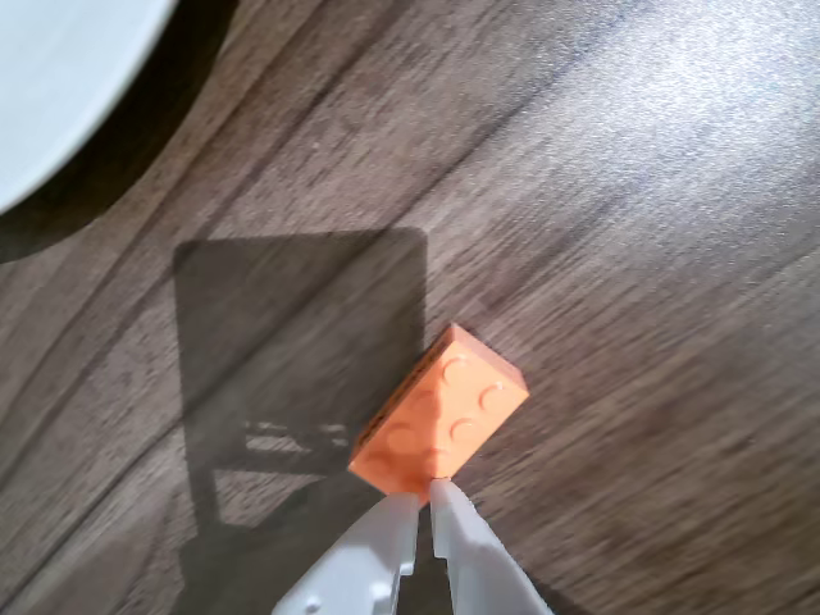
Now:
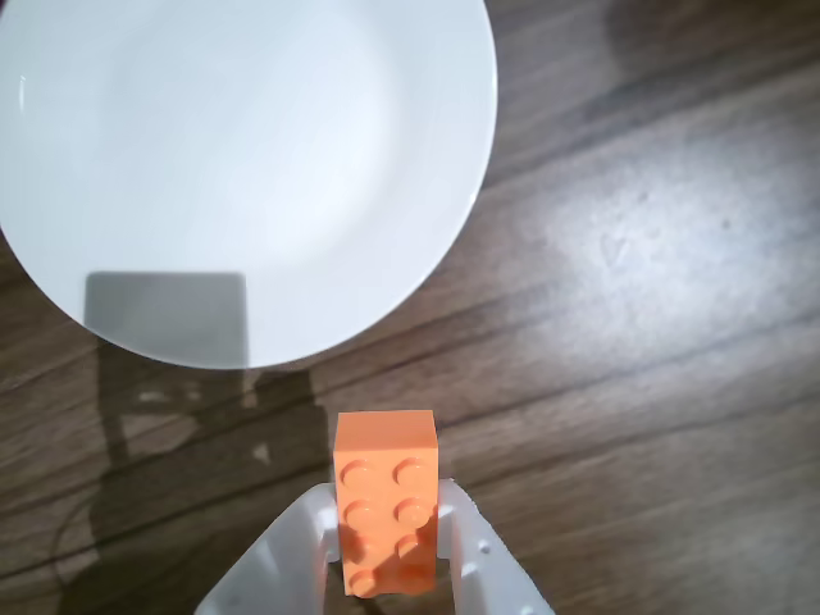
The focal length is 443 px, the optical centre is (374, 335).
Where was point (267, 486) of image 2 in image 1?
[210, 401]
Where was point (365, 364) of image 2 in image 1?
[265, 130]
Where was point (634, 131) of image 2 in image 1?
out of view
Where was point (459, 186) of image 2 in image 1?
out of view
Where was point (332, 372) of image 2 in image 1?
[221, 173]
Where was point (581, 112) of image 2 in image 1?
out of view
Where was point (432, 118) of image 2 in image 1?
out of view
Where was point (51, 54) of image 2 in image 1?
out of view
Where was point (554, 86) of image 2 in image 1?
out of view
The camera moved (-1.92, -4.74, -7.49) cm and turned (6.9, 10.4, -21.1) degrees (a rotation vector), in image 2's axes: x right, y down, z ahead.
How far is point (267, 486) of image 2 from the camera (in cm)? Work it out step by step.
In image 1: (210, 401)
Lens distortion: small
With the camera's turn undone = (210, 401) rotated by (-6.9, -10.4, 21.1) degrees = (83, 377)
Disparity in x = 83 - 267 = -184 px
Pixels from centre = 83 - 374 = -291 px
Depth = (focal length · move right - pixels from centre · move ahead) / disparity = (443 · (-1.92) - (-291) · (-7.49)) / (-184) = (-850.56 - 2179.59) / (-184) = -3030.15 / (-184) = 16.5 cm
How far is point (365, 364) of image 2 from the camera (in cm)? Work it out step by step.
In image 1: (265, 130)
Lens distortion: small
With the camera's turn undone = (265, 130) rotated by (-6.9, -10.4, 21.1) degrees = (258, 144)
Disparity in y = 144 - 364 = -220 px
Pixels from centre = 144 - 335 = -191 px
Depth = (focal length · move down - pixels from centre · move ahead) / disparity = (443 · (-4.74) - (-191) · (-7.49)) / (-220) = (-2099.82 - 1430.59) / (-220) = -3530.41 / (-220) = 16.0 cm
